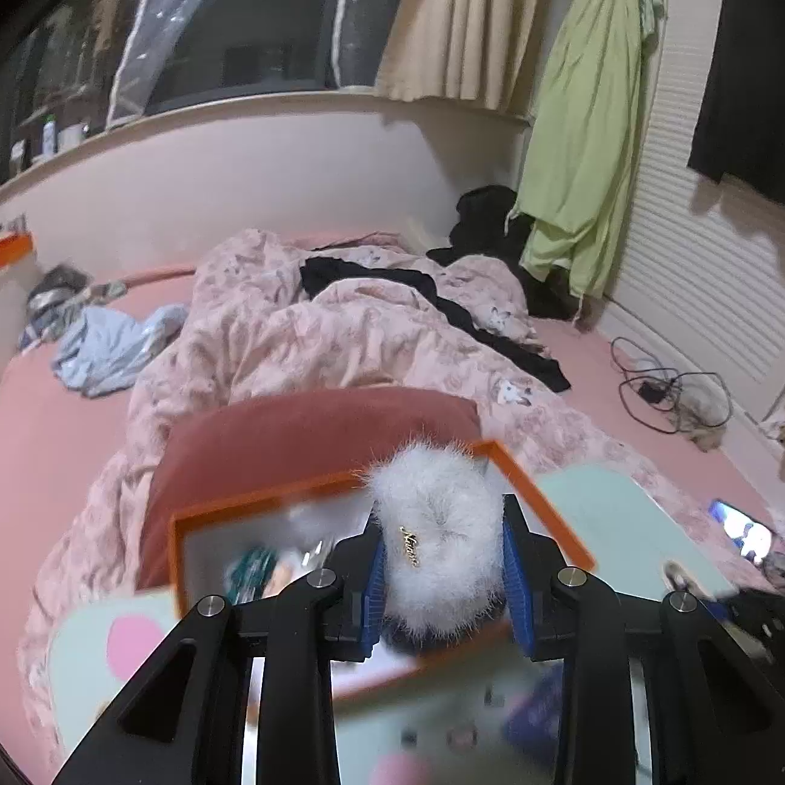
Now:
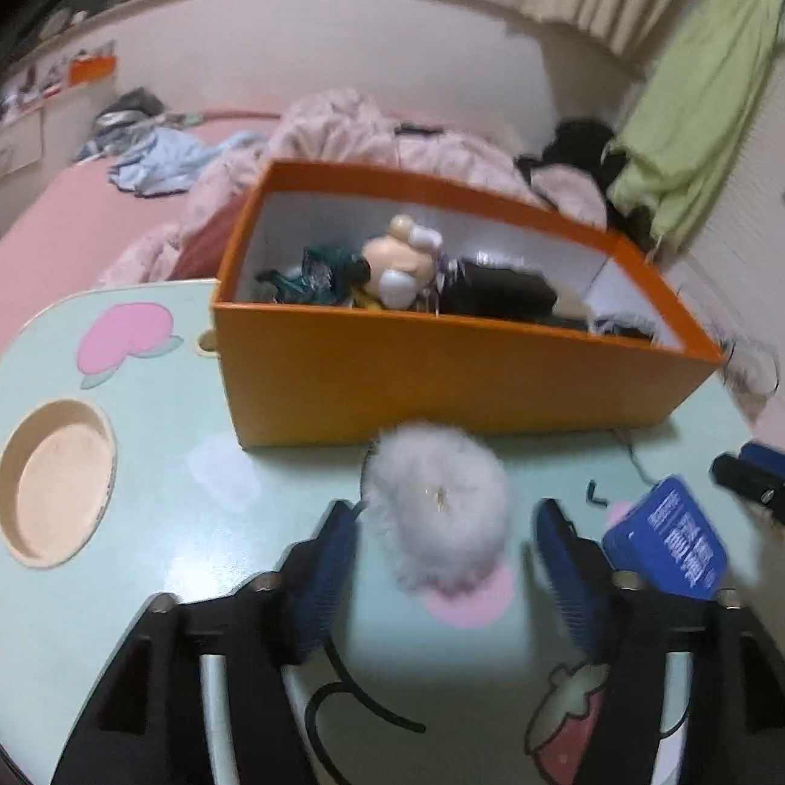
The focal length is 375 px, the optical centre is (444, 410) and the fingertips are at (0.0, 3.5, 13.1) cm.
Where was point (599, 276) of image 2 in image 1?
[486, 474]
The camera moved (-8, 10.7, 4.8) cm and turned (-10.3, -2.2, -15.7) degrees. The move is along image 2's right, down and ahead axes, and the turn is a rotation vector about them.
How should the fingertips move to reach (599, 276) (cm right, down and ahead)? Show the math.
Same point in image 1: (486, 474)
Lens distortion: too large to triangulate
Depth ~ 24.6 cm
Right of the camera ~ 11.4 cm
Down from the camera ~ -9.9 cm
Offset = (right, down, depth) - fingertips = (11.4, -9.9, 24.6) - (0.0, 3.5, 13.1) = (11.4, -13.4, 11.5) cm
Would closing now pinch that exact spot? no
